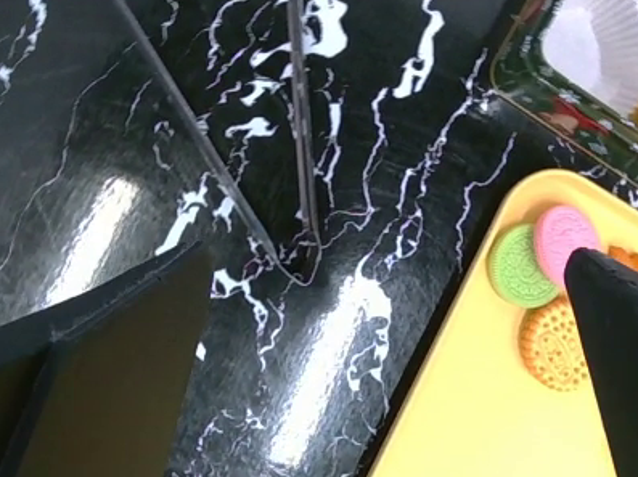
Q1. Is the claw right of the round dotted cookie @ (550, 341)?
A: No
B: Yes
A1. A

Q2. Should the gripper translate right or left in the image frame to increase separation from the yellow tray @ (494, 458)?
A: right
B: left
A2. B

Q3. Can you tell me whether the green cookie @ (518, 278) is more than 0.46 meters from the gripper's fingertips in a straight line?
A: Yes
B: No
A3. B

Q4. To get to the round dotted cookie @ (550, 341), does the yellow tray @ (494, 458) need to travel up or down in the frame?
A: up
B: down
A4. A

